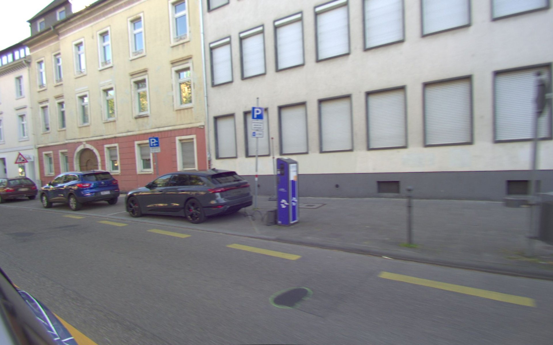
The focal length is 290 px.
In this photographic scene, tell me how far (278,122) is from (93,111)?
45.4ft

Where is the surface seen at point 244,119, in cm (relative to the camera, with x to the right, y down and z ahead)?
(-124, -232, 1313)

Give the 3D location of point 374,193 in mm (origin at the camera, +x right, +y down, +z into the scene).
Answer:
(3655, 768, 10272)

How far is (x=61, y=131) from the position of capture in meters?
21.1

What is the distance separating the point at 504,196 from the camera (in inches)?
329

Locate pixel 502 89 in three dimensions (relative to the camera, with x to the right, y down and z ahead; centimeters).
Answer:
(674, -233, 841)

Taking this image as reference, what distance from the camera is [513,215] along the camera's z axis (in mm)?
6997

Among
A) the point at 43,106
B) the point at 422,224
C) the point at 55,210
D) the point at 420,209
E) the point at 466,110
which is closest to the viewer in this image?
the point at 422,224

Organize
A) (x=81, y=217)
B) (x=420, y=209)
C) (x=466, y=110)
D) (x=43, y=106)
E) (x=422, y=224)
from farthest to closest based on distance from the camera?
1. (x=43, y=106)
2. (x=81, y=217)
3. (x=466, y=110)
4. (x=420, y=209)
5. (x=422, y=224)

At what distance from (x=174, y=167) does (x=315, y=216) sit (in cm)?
990

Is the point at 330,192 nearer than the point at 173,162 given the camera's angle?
Yes

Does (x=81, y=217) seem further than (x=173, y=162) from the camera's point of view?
No

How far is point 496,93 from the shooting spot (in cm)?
838

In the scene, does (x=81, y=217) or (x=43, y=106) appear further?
(x=43, y=106)

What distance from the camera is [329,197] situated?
36.6 ft

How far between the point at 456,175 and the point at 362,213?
133 inches

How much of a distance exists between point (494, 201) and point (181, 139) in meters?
13.5

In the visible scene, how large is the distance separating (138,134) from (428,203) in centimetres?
1502

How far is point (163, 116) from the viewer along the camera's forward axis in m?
15.8

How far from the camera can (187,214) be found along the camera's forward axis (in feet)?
27.7

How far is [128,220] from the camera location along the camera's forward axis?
9.73 metres

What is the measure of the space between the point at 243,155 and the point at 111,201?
6.43 metres

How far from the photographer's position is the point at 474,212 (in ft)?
24.5
